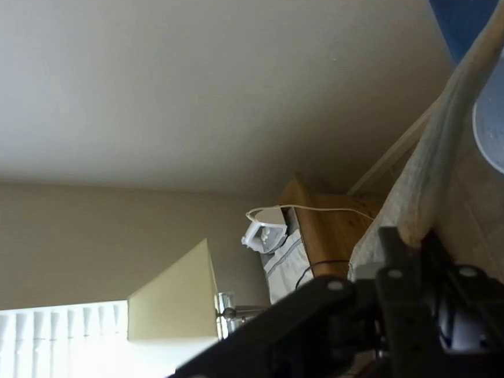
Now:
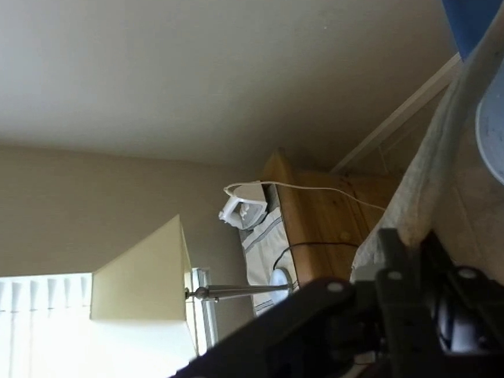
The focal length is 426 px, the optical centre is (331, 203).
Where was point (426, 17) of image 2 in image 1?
[428, 44]
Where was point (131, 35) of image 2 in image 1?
[158, 77]
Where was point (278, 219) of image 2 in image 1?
[298, 241]
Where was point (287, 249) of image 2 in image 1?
[308, 269]
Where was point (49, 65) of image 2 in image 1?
[85, 108]
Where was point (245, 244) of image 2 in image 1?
[267, 267]
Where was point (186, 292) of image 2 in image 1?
[216, 313]
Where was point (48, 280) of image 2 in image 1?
[84, 309]
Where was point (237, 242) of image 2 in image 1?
[259, 267]
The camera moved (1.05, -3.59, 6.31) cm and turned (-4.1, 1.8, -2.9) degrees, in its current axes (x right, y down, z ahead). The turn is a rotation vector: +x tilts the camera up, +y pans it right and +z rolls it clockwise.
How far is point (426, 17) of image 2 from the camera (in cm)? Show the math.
Match in image 1: (428, 44)
Lens distortion: small
Without the rotation = (428, 44) rotated by (4.1, -1.8, 2.9) degrees = (426, 15)
Shift in y = 15 - 17 = -2 px, too small to triangulate
Depth: about 131.3 cm
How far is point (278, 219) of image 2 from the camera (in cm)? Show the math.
Match in image 1: (298, 241)
Lens distortion: small
Without the rotation = (298, 241) rotated by (4.1, -1.8, 2.9) degrees = (284, 208)
Shift in y = 208 - 219 = -11 px
Pixels from centre = 208 - 203 = 5 px
Depth = (focal length * move down - pixels from centre * move ahead) / shift = (426 * (-3.59) - 5 * 6.31) / (-11) = (-1529.34 - 31.55) / (-11) = -1560.89 / (-11) = 141.9 cm
